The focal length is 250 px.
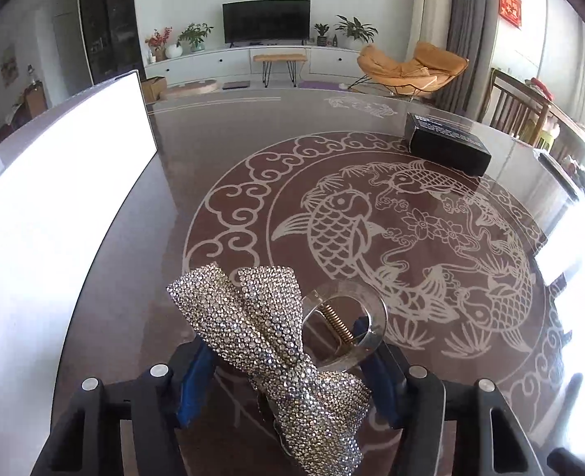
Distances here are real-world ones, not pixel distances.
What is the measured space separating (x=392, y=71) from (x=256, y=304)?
6.598 ft

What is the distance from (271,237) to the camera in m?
0.164

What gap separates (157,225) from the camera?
0.169 meters

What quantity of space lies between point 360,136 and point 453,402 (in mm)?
277

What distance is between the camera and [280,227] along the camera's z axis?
0.556 ft

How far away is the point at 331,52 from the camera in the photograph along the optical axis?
6.639 feet

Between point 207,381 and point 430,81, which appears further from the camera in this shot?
point 430,81

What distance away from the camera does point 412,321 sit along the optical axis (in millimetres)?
126

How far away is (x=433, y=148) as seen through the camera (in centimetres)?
24.2

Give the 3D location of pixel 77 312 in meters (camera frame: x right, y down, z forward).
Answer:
(-0.144, 0.047, 0.118)

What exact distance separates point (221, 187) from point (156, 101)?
266.1cm

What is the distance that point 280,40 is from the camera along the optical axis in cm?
205.5

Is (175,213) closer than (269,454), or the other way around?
(269,454)

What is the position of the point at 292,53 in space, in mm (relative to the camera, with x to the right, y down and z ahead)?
(7, -1837, 2037)

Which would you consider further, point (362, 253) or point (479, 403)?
point (362, 253)

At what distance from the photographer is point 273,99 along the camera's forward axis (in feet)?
1.172

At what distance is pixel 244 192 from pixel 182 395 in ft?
0.519

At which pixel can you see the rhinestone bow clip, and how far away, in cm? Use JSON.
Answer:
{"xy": [268, 341], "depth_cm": 8.0}
